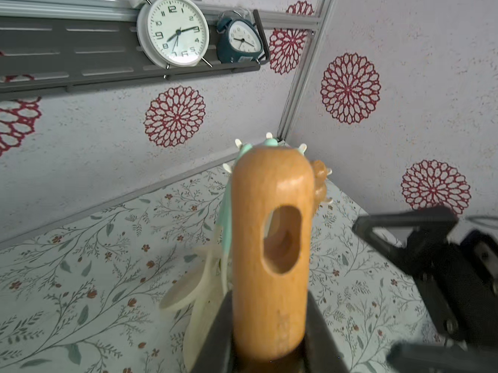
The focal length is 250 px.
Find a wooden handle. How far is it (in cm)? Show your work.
Location: (265, 304)
Edges: (272, 147), (274, 359)
Size in pixels = sqrt((274 - 272)**2 + (359 - 147)**2) = 212 px
Physical size ~ 4.9 cm
Distance from the camera = focal length * physical size / size in pixels = 250 * 4.9 / 212 = 5.8 cm
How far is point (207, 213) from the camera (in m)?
0.658
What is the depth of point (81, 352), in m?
0.405
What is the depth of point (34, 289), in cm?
45.0
